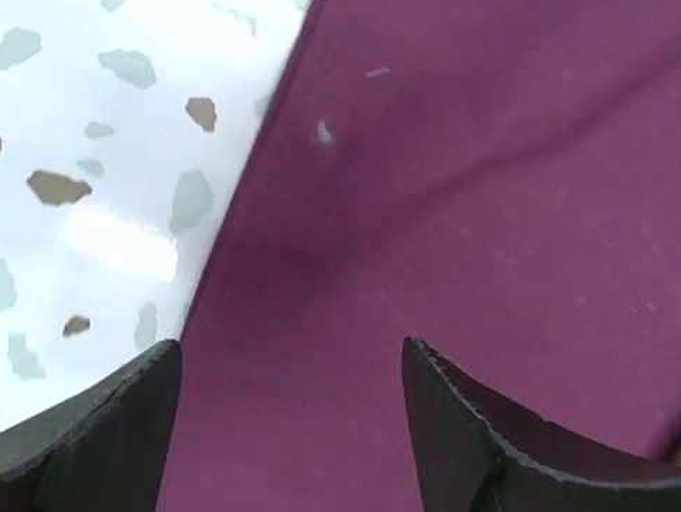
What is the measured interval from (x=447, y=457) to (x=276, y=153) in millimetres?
109

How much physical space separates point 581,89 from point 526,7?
0.105 feet

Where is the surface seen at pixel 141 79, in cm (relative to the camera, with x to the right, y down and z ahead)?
(-6.0, -5.3, 16.4)

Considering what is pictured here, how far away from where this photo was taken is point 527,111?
0.18m

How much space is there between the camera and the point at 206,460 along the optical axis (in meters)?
0.20

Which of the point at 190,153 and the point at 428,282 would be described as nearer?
the point at 190,153

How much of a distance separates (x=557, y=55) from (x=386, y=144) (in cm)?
6.0

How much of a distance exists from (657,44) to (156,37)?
0.16m

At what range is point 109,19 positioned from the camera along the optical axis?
0.520 ft

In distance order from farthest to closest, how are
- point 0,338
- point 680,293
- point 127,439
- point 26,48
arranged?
point 680,293 > point 0,338 > point 26,48 > point 127,439

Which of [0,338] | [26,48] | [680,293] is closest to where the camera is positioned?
[26,48]

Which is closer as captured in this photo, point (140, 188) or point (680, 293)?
point (140, 188)

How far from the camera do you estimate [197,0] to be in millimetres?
160

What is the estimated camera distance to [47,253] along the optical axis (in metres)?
0.18

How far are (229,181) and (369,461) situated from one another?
119mm

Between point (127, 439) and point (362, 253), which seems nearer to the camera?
point (127, 439)

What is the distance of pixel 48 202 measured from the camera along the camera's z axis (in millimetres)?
172

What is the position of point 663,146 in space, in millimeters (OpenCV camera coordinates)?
(109, -37, 188)

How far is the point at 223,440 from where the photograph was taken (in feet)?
0.67

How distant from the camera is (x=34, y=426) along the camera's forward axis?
8.7 centimetres

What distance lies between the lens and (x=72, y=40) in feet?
0.52

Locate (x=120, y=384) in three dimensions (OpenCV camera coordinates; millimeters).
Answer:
(-44, 25, 107)

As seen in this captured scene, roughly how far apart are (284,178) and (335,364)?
6.9 cm
